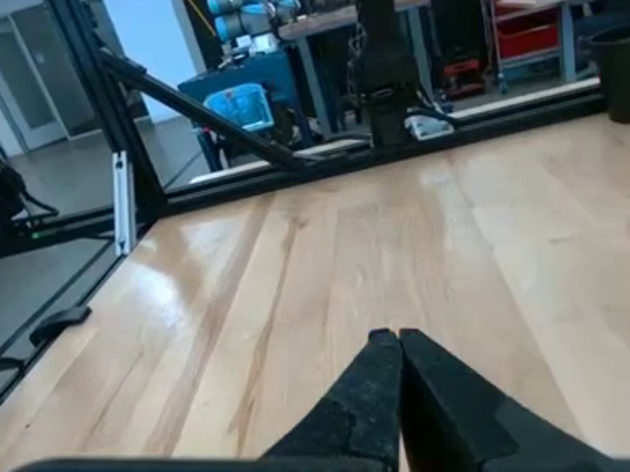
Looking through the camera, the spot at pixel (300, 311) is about 44 centimeters away.
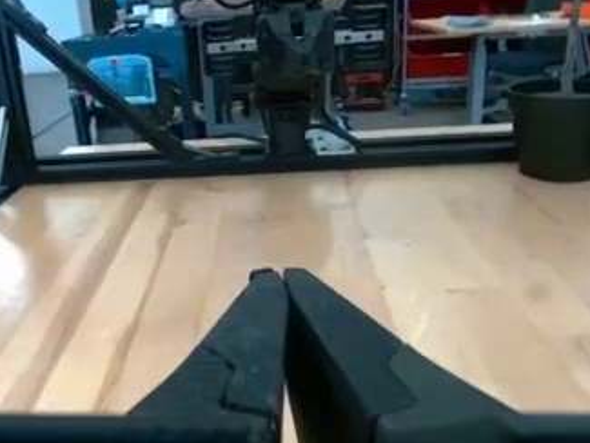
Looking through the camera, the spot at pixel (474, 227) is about 60 centimeters away.
